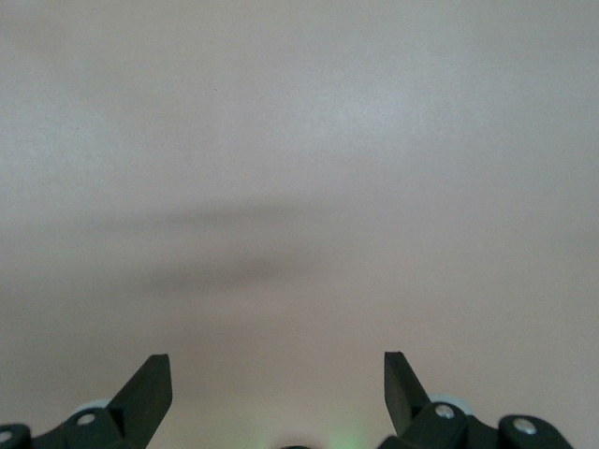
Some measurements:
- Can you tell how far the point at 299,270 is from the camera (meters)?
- 0.629m
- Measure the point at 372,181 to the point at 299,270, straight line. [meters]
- 0.195m
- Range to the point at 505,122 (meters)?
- 0.567m
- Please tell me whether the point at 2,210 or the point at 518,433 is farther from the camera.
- The point at 2,210
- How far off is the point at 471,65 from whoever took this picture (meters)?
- 0.550m
